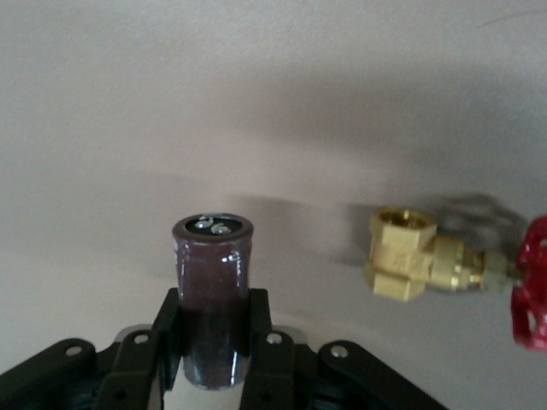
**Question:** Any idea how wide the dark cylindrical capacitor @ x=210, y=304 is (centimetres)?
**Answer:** Roughly 2.5 centimetres.

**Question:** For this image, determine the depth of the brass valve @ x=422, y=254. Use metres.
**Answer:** Roughly 0.154 metres.

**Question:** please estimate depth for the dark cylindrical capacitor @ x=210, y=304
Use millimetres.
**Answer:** Roughly 131 millimetres.

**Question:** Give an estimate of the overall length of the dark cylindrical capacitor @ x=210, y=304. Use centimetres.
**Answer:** Roughly 6.6 centimetres.

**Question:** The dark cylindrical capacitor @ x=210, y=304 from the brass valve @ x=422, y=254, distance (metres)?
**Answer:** Roughly 0.089 metres.

